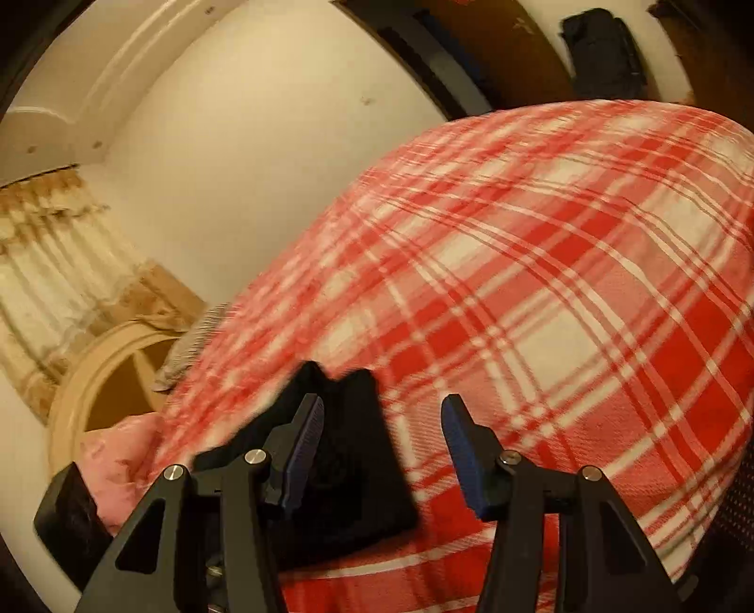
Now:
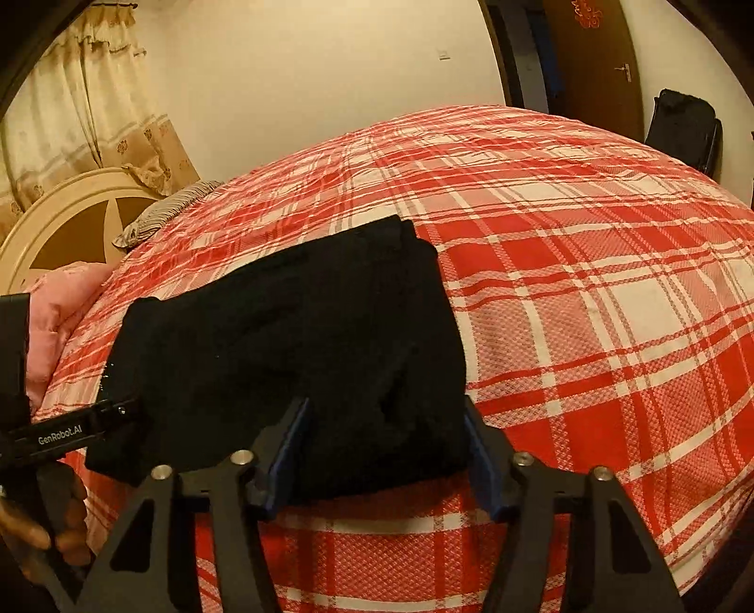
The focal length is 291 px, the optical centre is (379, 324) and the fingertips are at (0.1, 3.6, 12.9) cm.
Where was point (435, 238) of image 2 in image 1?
[379, 351]
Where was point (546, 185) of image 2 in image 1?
[465, 237]
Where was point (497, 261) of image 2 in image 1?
[420, 360]
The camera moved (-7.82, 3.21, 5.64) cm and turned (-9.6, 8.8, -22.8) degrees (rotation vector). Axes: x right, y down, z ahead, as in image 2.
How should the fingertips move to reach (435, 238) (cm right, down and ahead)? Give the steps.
In image 1: (379, 351)
Lens distortion: small
Corrected for the turn = (379, 351) rotated by (9.6, -8.8, 22.8) degrees = (334, 292)
Disparity in x = 334 - 435 = -101 px
Pixels from centre = 334 - 379 = -45 px
Depth = (focal length * move right - pixels from centre * move ahead) / disparity = (291 * (-7.82) - (-45) * 5.64) / (-101) = (-2275.62 - (-253.8)) / (-101) = -2021.82 / (-101) = 20.0 cm
Right of the camera ~ 4.0 cm
Down from the camera ~ -6.3 cm
Offset = (right, down, depth) - fingertips = (4.0, -6.3, 20.0) - (0.1, 3.6, 12.9) = (3.9, -9.9, 7.1) cm
If I closed now, would that point be between the fingertips? no
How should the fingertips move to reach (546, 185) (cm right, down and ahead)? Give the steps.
In image 1: (465, 237)
Lens distortion: too large to triangulate
Depth by eye ~ 22.7 cm
Right of the camera ~ 16.4 cm
Down from the camera ~ -13.7 cm
Offset = (right, down, depth) - fingertips = (16.4, -13.7, 22.7) - (0.1, 3.6, 12.9) = (16.3, -17.3, 9.8) cm
If I closed now, would that point be between the fingertips? no
